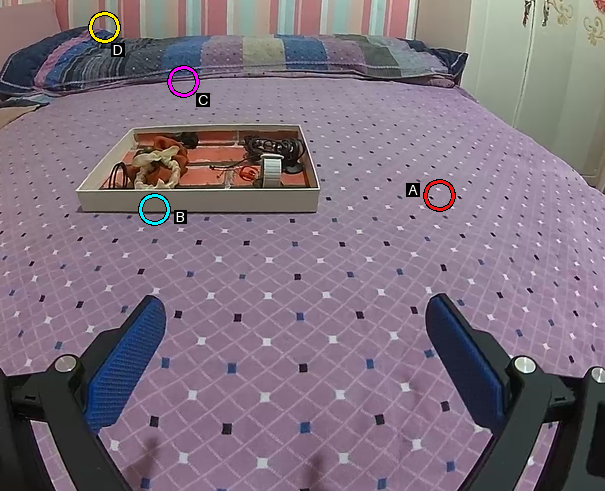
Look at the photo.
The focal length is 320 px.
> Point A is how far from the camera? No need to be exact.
Looks like 0.45 metres.
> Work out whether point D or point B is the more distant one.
Point D is the more distant one.
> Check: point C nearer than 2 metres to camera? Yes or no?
yes
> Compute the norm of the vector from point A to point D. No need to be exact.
Estimated: 2.02 metres.
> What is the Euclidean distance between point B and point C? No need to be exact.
It comes to 0.88 metres.
